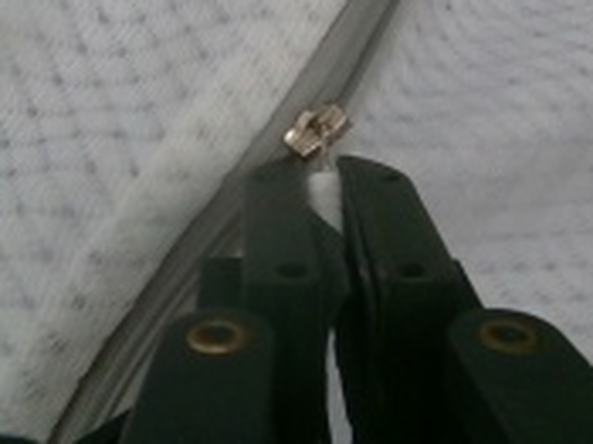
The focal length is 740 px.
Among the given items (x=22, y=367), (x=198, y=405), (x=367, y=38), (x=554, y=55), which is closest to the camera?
(x=198, y=405)

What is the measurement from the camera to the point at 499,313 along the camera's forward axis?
0.073 meters

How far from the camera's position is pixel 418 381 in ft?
0.245

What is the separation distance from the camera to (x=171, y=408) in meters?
0.062

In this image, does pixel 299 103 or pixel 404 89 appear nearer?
pixel 299 103

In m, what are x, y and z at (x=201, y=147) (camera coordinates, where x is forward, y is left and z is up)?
(0.105, 0.014, 0.011)

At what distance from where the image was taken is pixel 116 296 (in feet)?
0.339

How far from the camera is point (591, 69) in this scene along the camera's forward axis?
16.1 centimetres

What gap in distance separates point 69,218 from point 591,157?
0.356ft

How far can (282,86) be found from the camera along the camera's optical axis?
111mm

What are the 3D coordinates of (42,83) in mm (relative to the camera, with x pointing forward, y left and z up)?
(116, 41, 23)

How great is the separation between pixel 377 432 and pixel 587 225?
3.65 inches

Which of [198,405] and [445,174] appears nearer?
[198,405]

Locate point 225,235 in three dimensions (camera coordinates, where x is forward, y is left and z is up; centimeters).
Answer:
(11.0, 1.1, -0.2)

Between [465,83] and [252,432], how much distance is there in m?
0.113

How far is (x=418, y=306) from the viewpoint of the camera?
0.245 feet

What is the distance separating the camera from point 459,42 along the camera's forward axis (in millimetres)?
158

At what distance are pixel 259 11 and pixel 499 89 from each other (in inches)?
2.56

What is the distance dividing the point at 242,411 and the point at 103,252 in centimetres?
4.8

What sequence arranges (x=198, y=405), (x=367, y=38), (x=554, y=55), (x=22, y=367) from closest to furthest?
(x=198, y=405), (x=22, y=367), (x=367, y=38), (x=554, y=55)

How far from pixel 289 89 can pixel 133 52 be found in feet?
0.086

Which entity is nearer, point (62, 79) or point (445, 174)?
point (62, 79)

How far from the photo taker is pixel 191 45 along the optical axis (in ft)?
0.371
